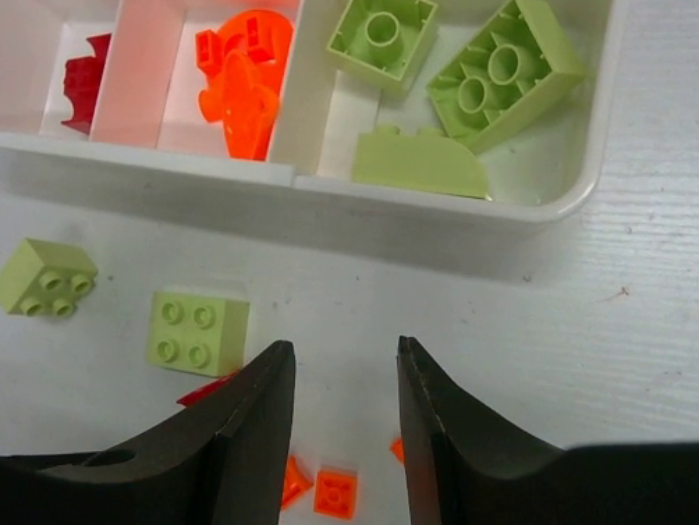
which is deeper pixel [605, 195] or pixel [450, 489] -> Pixel [605, 195].
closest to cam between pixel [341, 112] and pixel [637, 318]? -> Pixel [637, 318].
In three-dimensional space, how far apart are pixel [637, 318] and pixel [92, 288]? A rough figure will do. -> 10 inches.
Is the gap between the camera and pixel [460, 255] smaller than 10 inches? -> Yes.
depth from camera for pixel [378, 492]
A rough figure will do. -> 8 inches.
